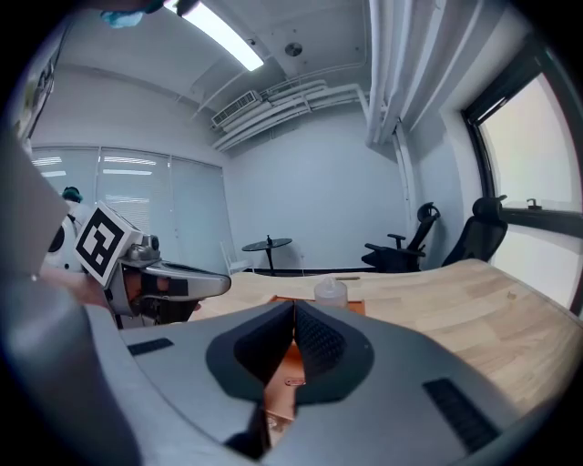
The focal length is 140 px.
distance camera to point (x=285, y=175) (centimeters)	226.2
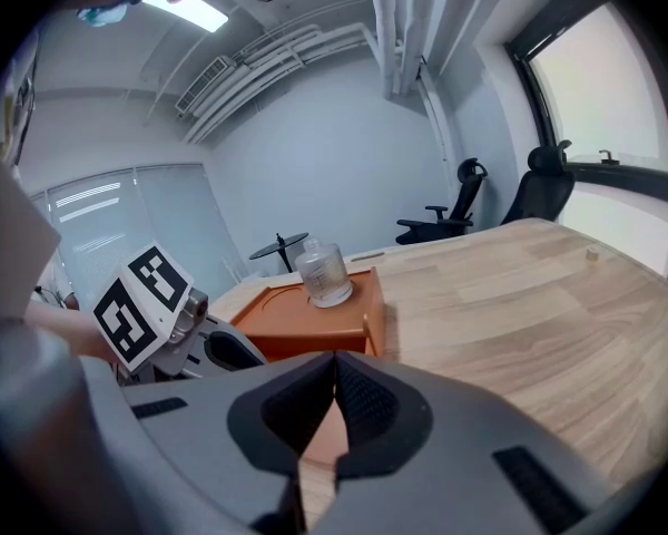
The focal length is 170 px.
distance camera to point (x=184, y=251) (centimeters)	173.7
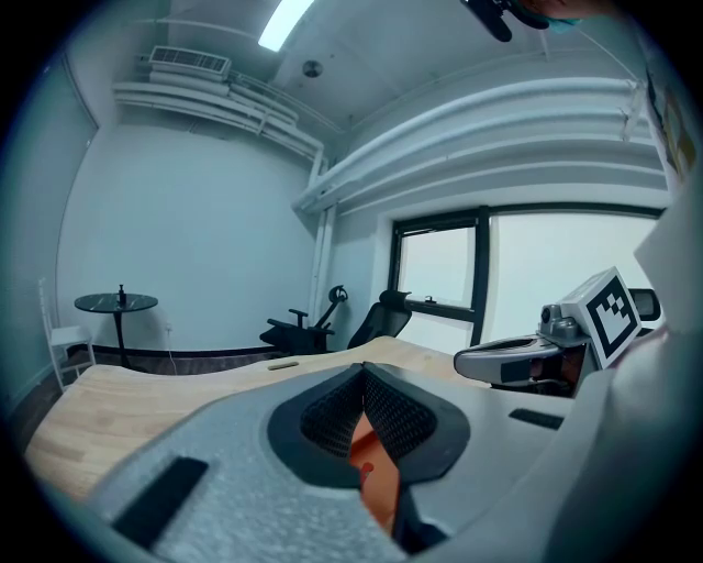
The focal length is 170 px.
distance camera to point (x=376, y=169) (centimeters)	122.3
